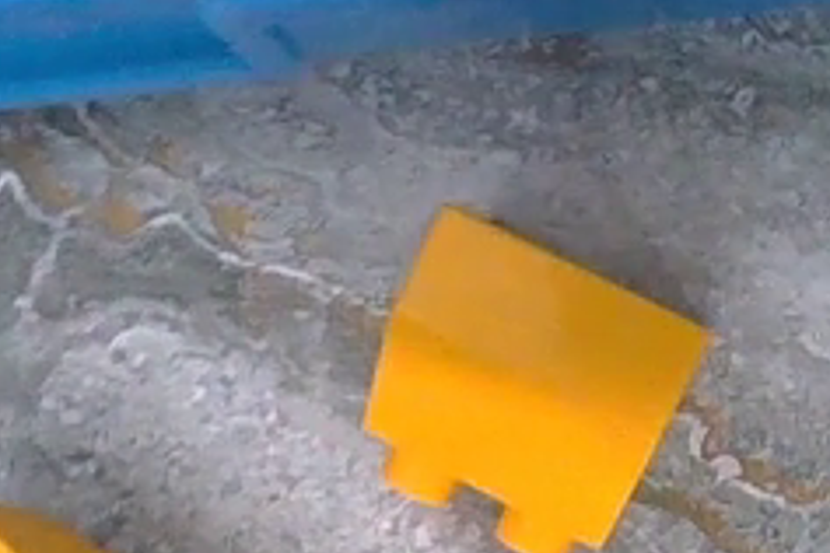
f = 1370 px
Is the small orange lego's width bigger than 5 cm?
nope
